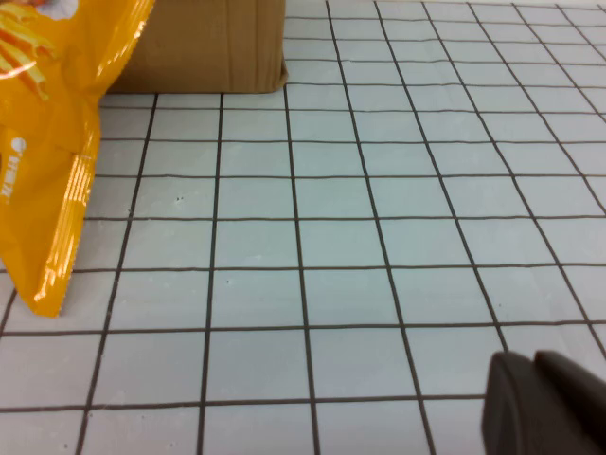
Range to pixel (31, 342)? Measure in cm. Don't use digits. twenty-seven centimetres
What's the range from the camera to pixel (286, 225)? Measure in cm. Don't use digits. thirty-four centimetres
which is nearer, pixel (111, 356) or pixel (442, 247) pixel (111, 356)
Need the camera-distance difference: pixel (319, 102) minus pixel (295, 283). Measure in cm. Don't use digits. twelve centimetres
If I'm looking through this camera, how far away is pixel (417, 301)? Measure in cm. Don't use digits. thirty-one centimetres
